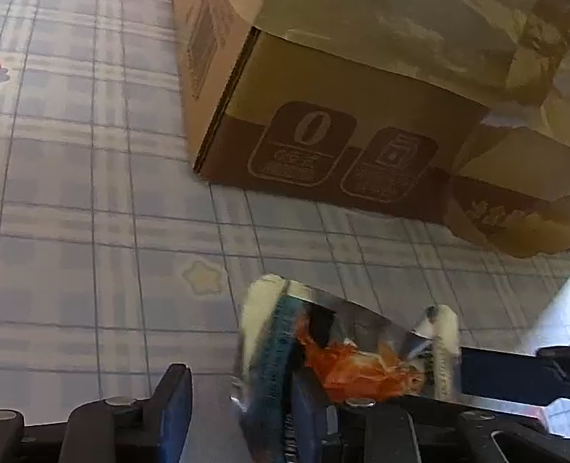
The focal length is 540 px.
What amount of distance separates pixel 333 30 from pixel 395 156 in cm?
7.5

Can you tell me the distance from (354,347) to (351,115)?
0.307ft

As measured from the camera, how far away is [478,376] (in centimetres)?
20.2

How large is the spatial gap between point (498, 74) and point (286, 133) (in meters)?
0.091

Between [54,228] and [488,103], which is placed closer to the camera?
[54,228]

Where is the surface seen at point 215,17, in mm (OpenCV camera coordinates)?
(-28, -91, 219)

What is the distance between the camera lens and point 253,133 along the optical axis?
8.42 inches

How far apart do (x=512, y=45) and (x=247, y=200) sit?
0.130 meters

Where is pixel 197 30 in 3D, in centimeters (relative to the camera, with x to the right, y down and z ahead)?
(-4.1, -9.7, 24.7)

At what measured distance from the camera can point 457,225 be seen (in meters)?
0.287

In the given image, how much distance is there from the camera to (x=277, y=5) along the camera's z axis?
170 millimetres

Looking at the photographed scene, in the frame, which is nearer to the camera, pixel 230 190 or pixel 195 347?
pixel 195 347

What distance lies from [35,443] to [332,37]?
0.156 meters

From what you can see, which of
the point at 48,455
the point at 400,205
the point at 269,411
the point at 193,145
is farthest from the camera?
the point at 400,205

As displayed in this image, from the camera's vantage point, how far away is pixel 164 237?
0.674 feet

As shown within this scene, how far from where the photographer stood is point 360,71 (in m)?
0.195

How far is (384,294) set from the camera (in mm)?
238

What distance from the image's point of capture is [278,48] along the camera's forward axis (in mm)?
183

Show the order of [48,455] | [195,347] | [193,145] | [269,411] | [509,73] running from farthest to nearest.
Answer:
[193,145] > [509,73] > [195,347] > [269,411] > [48,455]

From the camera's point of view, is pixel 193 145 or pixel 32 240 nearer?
pixel 32 240

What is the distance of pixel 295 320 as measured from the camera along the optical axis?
165 millimetres

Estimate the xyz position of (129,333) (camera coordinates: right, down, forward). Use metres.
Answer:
(-0.051, 0.034, 0.172)

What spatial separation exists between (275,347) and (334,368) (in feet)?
0.066
